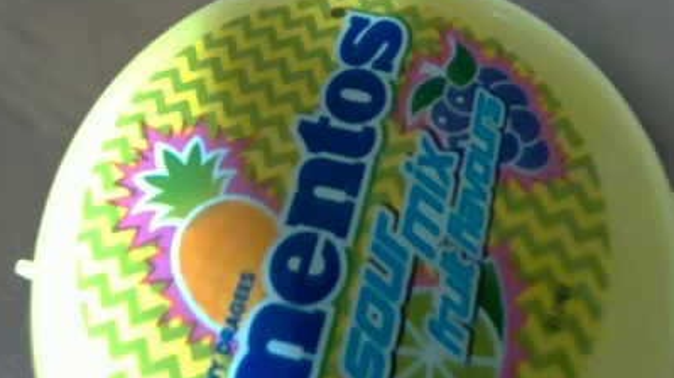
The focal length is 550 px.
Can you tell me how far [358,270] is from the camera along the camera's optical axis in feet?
0.213

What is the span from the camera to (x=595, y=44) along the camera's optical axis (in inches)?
7.88

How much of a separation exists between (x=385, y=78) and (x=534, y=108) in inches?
0.82

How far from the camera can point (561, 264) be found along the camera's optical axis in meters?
0.066

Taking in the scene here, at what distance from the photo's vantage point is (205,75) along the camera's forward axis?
76mm

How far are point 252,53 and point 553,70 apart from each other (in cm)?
4.2

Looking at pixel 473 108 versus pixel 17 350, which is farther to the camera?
pixel 17 350

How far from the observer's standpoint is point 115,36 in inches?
8.54

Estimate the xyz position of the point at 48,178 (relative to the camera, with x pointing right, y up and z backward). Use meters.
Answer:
(-0.100, 0.004, -0.195)

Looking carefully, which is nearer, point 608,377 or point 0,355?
point 608,377

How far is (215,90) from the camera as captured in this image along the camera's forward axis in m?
0.075

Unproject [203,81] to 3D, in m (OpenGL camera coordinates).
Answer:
(-0.018, 0.015, -0.076)

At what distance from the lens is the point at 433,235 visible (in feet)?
0.219

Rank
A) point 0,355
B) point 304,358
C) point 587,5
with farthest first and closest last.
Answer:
point 587,5, point 0,355, point 304,358

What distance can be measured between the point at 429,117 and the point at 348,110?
11 mm

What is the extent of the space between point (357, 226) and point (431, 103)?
0.020m

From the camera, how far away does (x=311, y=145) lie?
7.1 cm

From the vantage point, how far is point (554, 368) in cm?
6.2

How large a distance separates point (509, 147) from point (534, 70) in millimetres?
13

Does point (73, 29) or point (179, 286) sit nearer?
point (179, 286)

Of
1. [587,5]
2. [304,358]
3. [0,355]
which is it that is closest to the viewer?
[304,358]

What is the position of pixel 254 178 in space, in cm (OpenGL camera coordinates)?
(-1.0, 0.1, -7.0)
